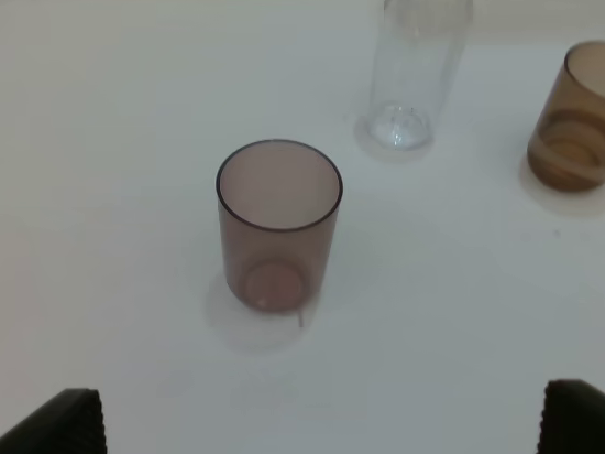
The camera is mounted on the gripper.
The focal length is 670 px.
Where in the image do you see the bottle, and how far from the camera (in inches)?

<418, 57>, 17.7 inches

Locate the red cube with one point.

This image doesn't seem to have a red cube in it.

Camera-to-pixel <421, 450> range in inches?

around 13.8 inches

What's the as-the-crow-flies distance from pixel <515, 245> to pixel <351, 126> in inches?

around 6.1 inches

